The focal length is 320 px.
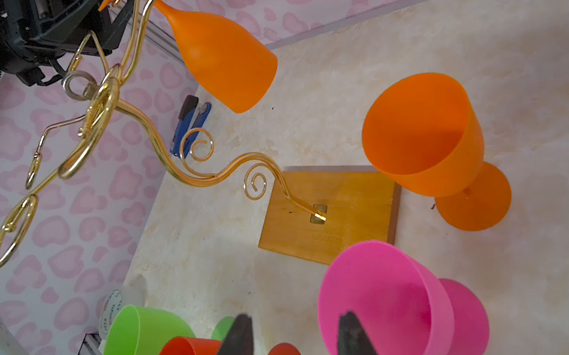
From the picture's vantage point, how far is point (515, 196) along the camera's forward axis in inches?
12.69

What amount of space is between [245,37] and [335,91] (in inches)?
9.13

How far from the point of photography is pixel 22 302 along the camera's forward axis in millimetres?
740

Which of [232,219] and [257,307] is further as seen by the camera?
[232,219]

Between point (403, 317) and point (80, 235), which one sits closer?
point (403, 317)

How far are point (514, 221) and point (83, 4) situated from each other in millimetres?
467

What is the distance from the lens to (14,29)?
1.026ft

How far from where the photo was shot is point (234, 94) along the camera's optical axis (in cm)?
35.4

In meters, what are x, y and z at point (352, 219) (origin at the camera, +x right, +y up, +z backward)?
(0.088, -0.049, -0.417)

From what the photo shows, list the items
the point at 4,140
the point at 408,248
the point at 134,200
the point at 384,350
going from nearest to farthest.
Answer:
the point at 384,350, the point at 408,248, the point at 4,140, the point at 134,200

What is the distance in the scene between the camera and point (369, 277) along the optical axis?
10.52 inches

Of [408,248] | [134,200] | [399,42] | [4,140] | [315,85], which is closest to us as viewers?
[408,248]

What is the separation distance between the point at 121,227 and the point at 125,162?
0.162 m

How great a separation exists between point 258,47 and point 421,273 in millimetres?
276

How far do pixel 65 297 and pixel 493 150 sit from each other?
92.5cm

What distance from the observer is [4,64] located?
1.218 ft

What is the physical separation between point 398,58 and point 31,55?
18.66 inches

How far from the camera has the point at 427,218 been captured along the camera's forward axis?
1.229 feet

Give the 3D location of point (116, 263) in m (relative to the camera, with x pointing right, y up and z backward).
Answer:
(-0.442, -0.209, -0.870)

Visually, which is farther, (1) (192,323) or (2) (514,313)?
(1) (192,323)

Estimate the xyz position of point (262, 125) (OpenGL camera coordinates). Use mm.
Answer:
(-44, 100, -643)

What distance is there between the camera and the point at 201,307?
0.586 metres

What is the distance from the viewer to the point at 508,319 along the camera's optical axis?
29.8cm
